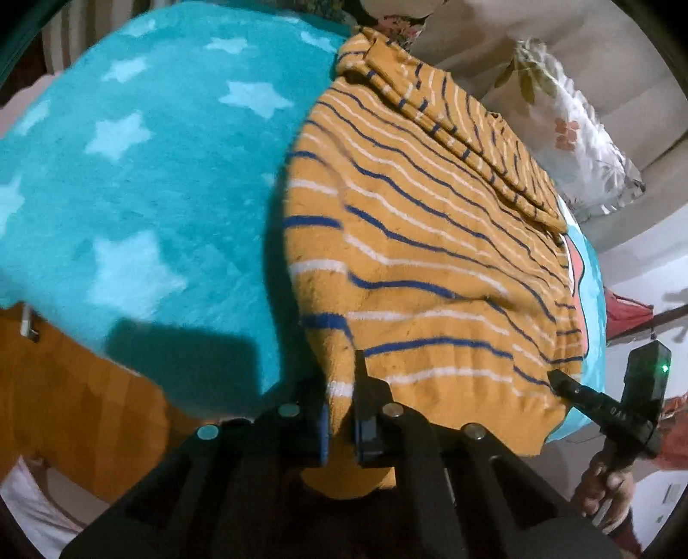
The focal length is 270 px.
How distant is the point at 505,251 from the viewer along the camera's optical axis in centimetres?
22.4

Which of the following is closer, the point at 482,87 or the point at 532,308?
the point at 532,308

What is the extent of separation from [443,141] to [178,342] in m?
0.283

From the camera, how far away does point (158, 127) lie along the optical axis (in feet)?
0.399

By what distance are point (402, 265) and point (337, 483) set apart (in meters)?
0.126

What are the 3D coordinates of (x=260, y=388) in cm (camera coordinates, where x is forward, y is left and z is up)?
(11.9, 3.9, -4.9)

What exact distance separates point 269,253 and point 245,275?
18mm

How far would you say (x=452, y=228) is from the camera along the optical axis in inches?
7.71

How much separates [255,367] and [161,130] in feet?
0.537

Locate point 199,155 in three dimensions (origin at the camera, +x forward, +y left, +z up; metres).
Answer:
(0.131, 0.088, 0.083)

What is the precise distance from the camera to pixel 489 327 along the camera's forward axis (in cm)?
17.6

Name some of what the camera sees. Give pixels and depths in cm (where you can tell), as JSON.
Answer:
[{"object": "floral pillow", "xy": [572, 128]}, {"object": "orange knit sweater", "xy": [430, 257], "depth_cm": 17.1}, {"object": "teal blanket", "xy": [142, 181], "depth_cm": 11.2}]

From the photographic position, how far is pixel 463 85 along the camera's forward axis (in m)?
0.365

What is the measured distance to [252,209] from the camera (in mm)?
139

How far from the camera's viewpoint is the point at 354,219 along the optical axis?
155mm

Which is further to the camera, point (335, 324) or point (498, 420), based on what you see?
point (498, 420)

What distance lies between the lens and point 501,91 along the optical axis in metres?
0.311

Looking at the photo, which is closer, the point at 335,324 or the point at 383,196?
the point at 335,324
